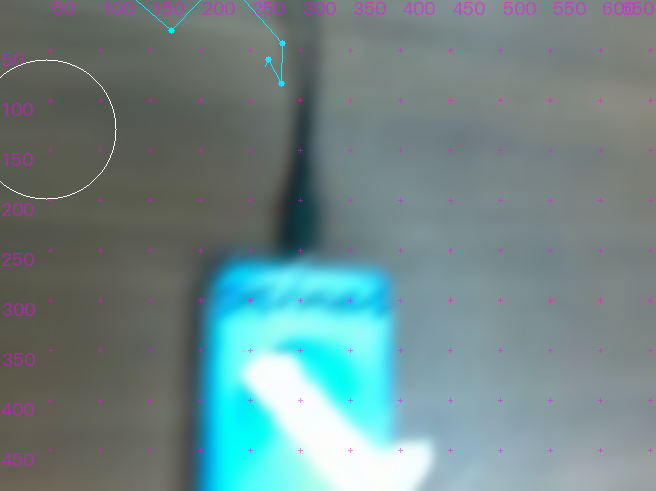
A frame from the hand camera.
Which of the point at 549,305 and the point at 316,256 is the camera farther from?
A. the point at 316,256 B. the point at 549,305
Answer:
B
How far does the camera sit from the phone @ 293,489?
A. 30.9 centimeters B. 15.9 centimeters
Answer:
A
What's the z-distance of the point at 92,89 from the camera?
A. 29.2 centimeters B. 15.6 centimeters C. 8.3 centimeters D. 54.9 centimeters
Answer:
A
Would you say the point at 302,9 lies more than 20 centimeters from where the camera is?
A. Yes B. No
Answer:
A
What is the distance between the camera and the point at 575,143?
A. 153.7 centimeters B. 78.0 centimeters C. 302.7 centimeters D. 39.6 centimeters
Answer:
D
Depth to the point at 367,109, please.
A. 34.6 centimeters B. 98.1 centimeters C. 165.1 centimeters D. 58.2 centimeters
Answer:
A
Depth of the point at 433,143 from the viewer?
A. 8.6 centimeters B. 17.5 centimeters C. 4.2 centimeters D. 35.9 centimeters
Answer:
D
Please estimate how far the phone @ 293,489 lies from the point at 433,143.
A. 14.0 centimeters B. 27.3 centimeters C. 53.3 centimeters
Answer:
A
